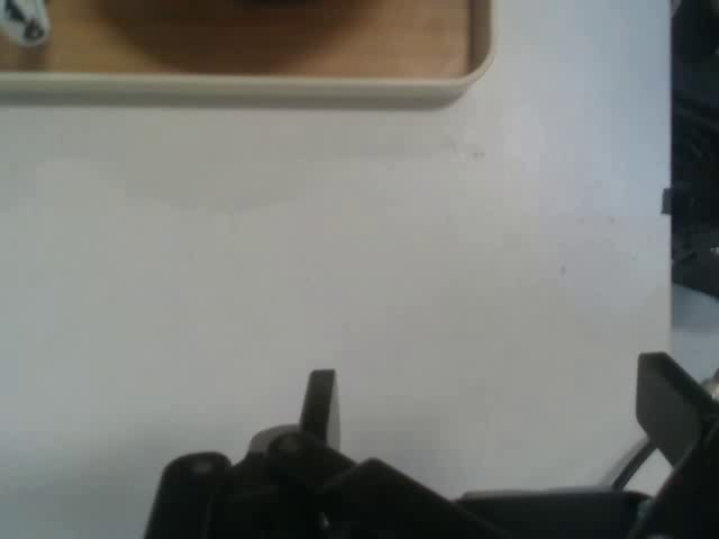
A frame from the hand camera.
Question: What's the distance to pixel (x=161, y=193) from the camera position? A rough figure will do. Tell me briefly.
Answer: Approximately 313 mm.

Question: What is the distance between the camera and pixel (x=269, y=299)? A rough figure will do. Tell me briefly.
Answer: Around 316 mm.

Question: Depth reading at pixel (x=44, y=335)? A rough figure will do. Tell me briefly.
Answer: About 308 mm.

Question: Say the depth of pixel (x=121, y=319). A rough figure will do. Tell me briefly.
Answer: 311 mm from the camera.

